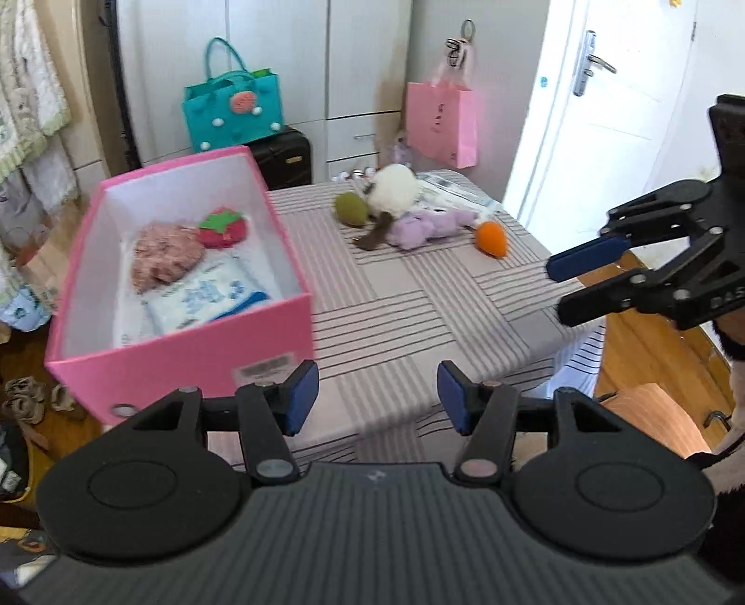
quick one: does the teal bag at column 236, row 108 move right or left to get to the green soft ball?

right

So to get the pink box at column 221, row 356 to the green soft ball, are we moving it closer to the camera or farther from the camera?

farther

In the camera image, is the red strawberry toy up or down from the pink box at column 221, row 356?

up

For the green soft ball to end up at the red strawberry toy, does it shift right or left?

left

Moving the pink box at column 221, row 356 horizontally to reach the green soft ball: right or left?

right

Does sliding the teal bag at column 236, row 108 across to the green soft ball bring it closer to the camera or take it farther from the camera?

closer

